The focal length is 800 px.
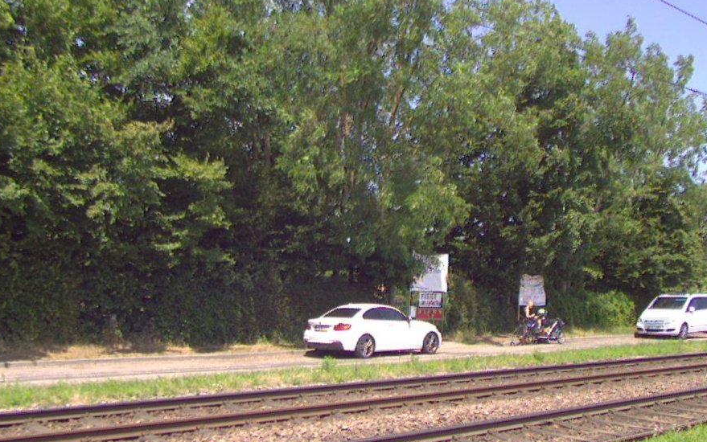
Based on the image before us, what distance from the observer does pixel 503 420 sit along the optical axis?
32.4ft

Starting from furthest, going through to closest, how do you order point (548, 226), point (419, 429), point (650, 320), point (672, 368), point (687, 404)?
point (650, 320) → point (548, 226) → point (672, 368) → point (687, 404) → point (419, 429)

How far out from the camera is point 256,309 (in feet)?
76.2

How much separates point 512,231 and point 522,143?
4.12 metres

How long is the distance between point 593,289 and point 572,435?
28.0m

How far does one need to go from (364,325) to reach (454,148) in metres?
10.8

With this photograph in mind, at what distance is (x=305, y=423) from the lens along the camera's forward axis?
9.33 metres

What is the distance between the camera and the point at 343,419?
961 centimetres

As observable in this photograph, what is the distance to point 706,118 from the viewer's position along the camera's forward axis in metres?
37.8

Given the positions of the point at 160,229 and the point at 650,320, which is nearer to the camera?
the point at 160,229

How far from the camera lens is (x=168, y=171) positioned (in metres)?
19.8

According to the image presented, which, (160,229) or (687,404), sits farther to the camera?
(160,229)

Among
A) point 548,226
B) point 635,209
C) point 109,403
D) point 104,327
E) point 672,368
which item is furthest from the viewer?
point 635,209

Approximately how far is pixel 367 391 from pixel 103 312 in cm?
1076

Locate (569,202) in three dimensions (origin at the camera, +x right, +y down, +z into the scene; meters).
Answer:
(8.31, -0.65, 31.97)

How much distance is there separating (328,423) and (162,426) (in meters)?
1.96

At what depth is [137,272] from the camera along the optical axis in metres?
21.8

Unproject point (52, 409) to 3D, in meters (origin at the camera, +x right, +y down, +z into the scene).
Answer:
(-3.68, 2.21, 9.36)

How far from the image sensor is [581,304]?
35085mm

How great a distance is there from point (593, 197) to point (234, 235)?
20.0 metres

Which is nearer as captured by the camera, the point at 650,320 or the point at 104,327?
the point at 104,327

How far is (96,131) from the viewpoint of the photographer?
60.6 feet

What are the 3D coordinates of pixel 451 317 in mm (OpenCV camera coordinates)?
(3642, 3499, 30070)
